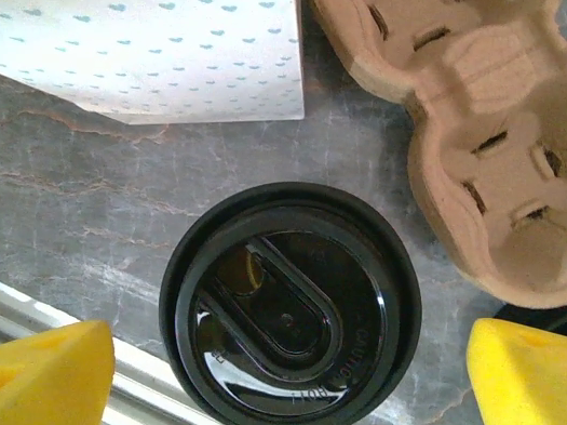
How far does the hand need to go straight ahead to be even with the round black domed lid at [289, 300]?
Around 3.7 cm

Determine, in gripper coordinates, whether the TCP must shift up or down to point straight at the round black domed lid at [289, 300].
Down

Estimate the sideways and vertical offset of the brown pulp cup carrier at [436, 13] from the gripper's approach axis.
7.9 cm right / 5.4 cm up

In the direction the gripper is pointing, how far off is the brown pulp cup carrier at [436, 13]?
Around 17.4 cm

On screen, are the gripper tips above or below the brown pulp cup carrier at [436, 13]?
Below

